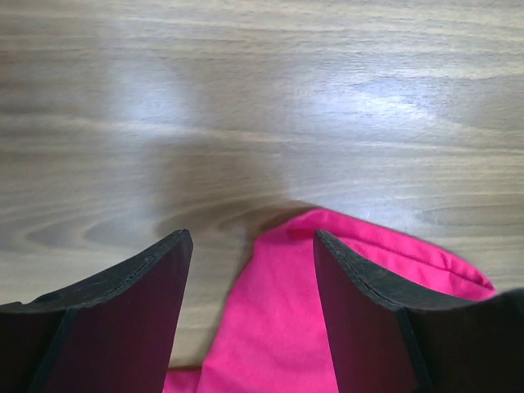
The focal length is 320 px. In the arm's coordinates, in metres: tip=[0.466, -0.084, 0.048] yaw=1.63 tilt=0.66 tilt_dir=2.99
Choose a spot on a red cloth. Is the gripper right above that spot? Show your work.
Red cloth: pixel (270, 348)
Where the gripper would land: (245, 218)
Gap right in the picture ≈ 0.013 m
Gap up in the picture ≈ -0.088 m
Picture right, in the arm's axes = (cos(yaw), sin(yaw)) = (cos(1.63), sin(1.63)) = (-0.059, 0.998)
Picture up, in the arm's axes = (-sin(yaw), cos(yaw)) = (-0.998, -0.059)
Move = gap right × picture right + gap up × picture up = 0.013 × (-0.059, 0.998) + (-0.088) × (-0.998, -0.059) = (0.087, 0.018) m
Goal = tip + move = (0.466, -0.084) + (0.087, 0.018) = (0.553, -0.066) m
Length of the move = √(0.087² + 0.018²) = 0.089 m
Lined up (within 0.02 m)? 0.089 ≥ 0.02, so no
